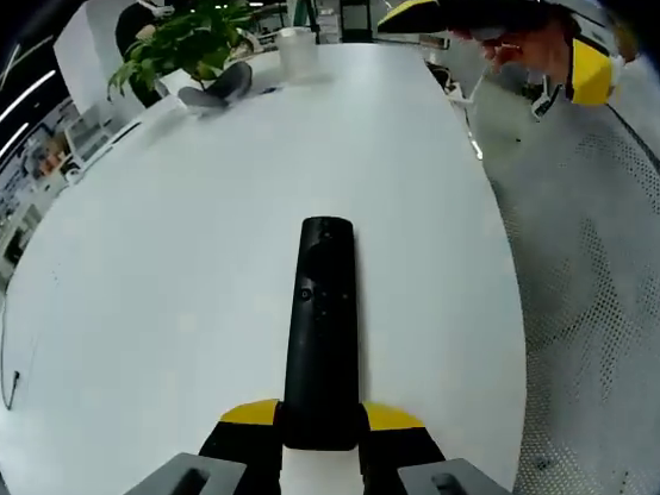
The remote near (319, 327) is how far from the camera?
Answer: Approx. 119 mm
Point (312, 336) is how far from the camera?
Answer: Approx. 116 mm
Point (288, 92) is how far from the camera?
Answer: Approx. 443 mm
Point (188, 411) is how far from the camera?
Answer: Approx. 118 mm
Point (530, 282) is how far from the camera?
Answer: Approx. 158 mm
